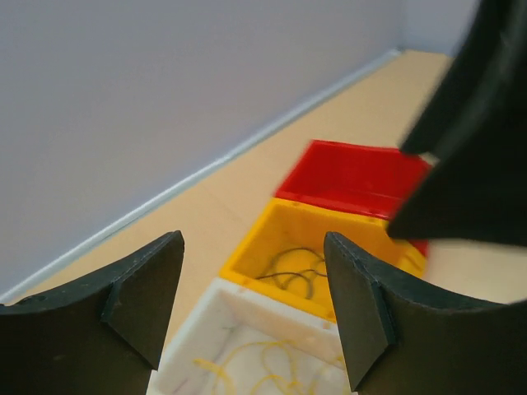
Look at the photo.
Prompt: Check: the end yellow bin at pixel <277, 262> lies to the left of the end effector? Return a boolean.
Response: False

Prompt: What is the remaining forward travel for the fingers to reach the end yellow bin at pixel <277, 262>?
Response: 11.8 cm.

